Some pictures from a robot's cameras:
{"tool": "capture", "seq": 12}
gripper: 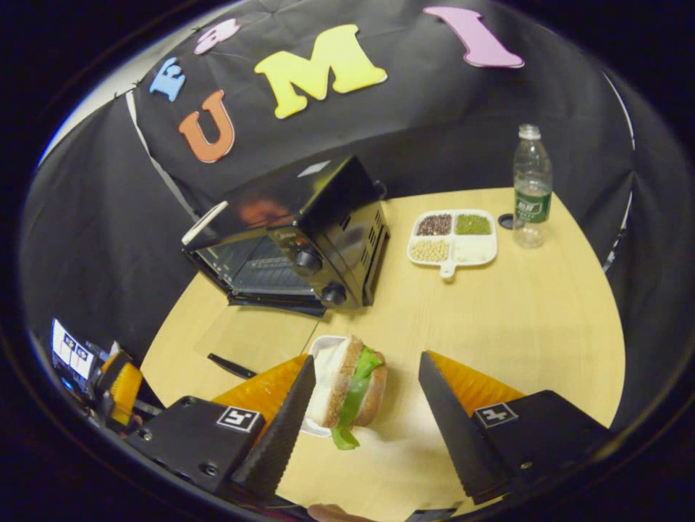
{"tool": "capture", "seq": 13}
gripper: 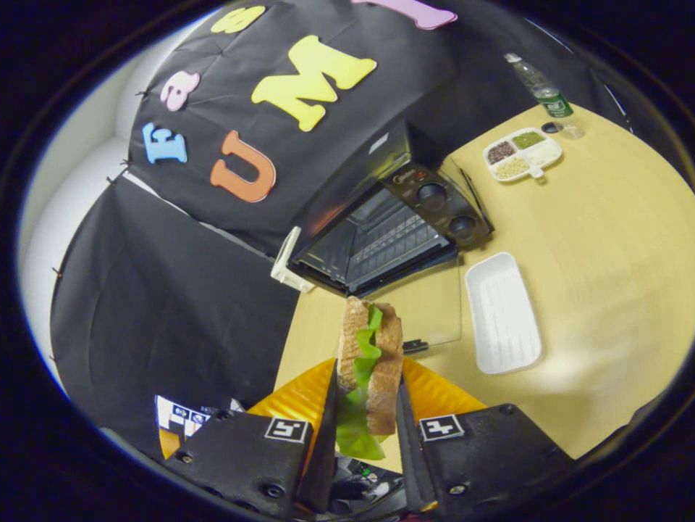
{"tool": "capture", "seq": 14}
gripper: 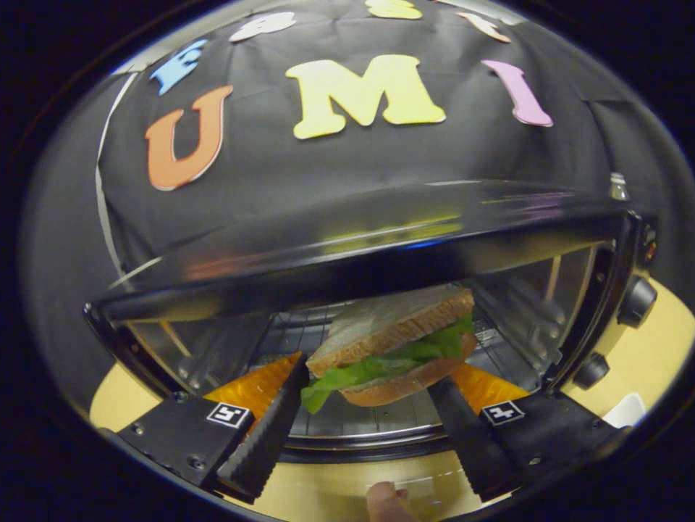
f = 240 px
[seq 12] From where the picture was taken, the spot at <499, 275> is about 29.8cm away.
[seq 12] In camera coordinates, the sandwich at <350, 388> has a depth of 16.8cm.
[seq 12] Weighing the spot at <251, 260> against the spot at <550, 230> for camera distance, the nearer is the spot at <550, 230>.
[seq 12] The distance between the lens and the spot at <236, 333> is 44.2cm.
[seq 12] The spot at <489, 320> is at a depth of 25.6cm.
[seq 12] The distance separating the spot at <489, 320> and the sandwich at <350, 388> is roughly 20.8cm.
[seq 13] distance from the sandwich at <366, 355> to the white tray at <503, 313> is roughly 22.0cm
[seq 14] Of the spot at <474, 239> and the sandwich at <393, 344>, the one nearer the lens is the spot at <474, 239>.
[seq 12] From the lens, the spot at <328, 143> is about 55.2cm away.
